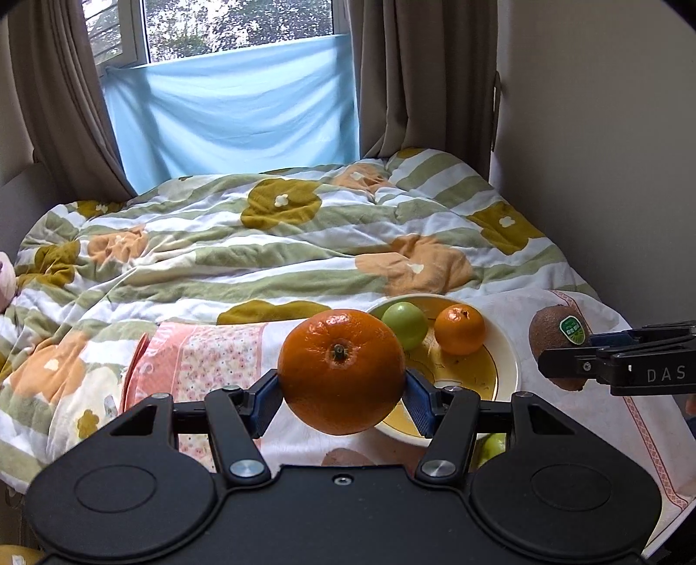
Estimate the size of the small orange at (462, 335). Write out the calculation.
Physical span ≈ 6.0 cm
Endpoints: (451, 305), (469, 354)
Span in pixels = √((469 − 451)² + (354 − 305)²) = 52 px
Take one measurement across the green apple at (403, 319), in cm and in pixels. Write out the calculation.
Physical span ≈ 5.4 cm
Endpoints: (392, 304), (422, 342)
Span in pixels = √((422 − 392)² + (342 − 304)²) = 48 px
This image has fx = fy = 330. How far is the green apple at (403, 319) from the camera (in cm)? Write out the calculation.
Depth = focal length × physical span / span in pixels = 330 × 5.4 / 48 = 37.1 cm
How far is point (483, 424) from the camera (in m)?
0.094
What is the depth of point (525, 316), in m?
0.414
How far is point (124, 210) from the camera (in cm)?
116.7
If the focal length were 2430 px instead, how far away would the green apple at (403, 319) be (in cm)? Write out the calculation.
Depth = focal length × physical span / span in pixels = 2430 × 5.4 / 48 = 273.4 cm
